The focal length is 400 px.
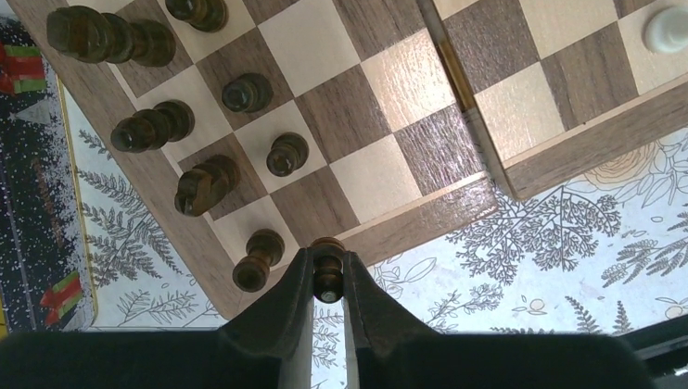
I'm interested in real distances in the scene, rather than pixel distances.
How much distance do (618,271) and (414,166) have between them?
0.132 meters

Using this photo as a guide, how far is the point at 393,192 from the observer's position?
173 millimetres

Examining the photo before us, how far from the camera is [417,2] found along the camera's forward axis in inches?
5.95

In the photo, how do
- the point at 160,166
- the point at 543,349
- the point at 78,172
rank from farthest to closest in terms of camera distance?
the point at 78,172 → the point at 160,166 → the point at 543,349

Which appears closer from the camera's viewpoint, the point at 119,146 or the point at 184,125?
the point at 119,146

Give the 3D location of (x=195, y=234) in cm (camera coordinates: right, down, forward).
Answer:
(-6.9, 1.9, 18.4)

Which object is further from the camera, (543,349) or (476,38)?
(476,38)

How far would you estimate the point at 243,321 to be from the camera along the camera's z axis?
0.267 ft

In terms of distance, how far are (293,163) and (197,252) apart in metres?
0.075

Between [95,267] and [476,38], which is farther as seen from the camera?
[95,267]

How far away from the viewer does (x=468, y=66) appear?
0.514ft

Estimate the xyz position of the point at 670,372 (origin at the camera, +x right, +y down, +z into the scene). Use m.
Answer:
(0.188, 0.103, 0.226)

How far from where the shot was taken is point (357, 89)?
0.528ft

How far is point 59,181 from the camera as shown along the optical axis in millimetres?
187

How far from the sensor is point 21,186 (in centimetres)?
16.3

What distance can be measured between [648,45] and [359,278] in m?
0.141

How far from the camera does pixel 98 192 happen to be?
205 millimetres

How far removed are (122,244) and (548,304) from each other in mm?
235

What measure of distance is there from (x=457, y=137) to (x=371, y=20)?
0.057m

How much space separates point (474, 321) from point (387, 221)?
0.298 ft

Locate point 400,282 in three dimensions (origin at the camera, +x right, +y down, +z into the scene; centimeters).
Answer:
(3.0, 4.7, 21.5)

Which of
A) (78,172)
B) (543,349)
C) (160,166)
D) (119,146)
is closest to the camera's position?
(543,349)

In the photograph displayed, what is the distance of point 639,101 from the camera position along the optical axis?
0.159 m
